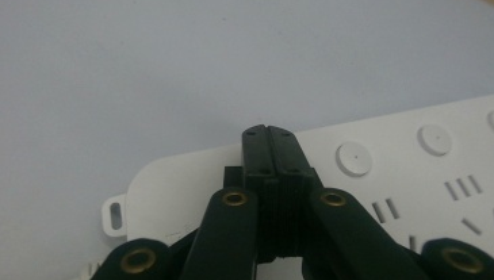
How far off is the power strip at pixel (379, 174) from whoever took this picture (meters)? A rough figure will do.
Estimated at 0.12 metres.
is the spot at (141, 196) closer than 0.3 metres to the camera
yep
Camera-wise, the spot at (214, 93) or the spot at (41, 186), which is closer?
The closer one is the spot at (41, 186).
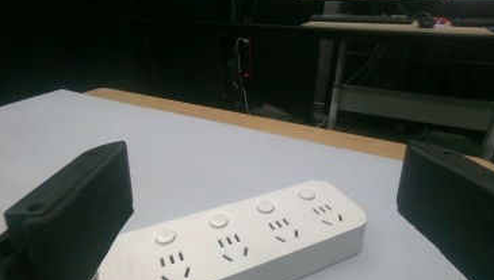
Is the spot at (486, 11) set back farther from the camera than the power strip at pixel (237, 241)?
yep
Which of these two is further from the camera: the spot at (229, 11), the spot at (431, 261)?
The farther one is the spot at (229, 11).
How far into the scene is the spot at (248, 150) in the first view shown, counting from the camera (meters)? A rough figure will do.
Looks like 0.09 metres.
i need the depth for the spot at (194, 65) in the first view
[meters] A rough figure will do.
I'd say 0.17 metres.
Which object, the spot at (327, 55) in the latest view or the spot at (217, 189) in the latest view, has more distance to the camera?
the spot at (327, 55) in the latest view
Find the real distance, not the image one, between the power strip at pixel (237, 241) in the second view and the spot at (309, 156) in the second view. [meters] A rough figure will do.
About 0.20 metres apart.
